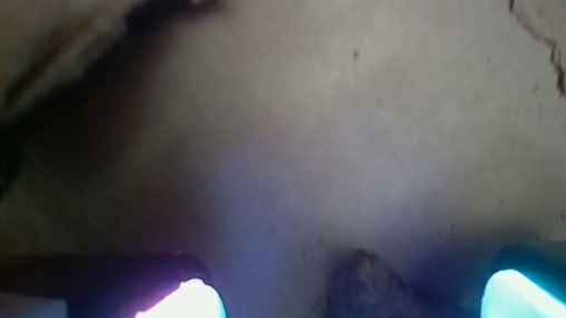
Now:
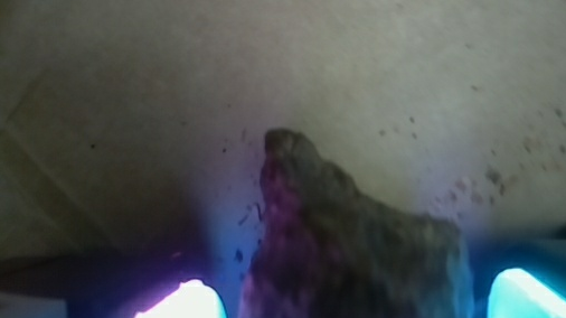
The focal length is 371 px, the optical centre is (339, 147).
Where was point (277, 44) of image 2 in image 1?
[353, 173]
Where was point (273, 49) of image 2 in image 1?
[349, 177]
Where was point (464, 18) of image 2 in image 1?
[496, 151]
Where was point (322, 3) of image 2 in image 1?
[390, 143]
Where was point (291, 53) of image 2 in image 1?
[363, 180]
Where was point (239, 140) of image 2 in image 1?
[317, 246]
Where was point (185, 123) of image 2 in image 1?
[274, 234]
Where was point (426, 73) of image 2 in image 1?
[465, 192]
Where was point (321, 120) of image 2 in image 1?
[382, 229]
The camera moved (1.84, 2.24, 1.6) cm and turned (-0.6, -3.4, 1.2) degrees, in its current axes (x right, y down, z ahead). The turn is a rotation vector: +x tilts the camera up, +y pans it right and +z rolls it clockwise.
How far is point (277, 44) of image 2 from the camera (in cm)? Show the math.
Same point in image 1: (353, 173)
Lens distortion: small
With the camera's turn undone = (353, 173) rotated by (0.6, 3.4, -1.2) degrees = (376, 169)
Disparity in y = 169 - 44 = 125 px
Pixels from centre = 169 - 147 = 22 px
Depth = (focal length × move down - pixels from centre × move ahead) / disparity = (371 × 2.24 - 22 × 1.6) / 125 = (831.04 - 35.2) / 125 = 795.84 / 125 = 6.4 cm
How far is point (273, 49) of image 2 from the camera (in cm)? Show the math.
Same point in image 1: (349, 177)
Lens distortion: small
With the camera's turn undone = (349, 177) rotated by (0.6, 3.4, -1.2) degrees = (372, 173)
Disparity in y = 173 - 49 = 124 px
Pixels from centre = 173 - 147 = 26 px
Depth = (focal length × move down - pixels from centre × move ahead) / disparity = (371 × 2.24 - 26 × 1.6) / 124 = (831.04 - 41.6) / 124 = 789.44 / 124 = 6.4 cm
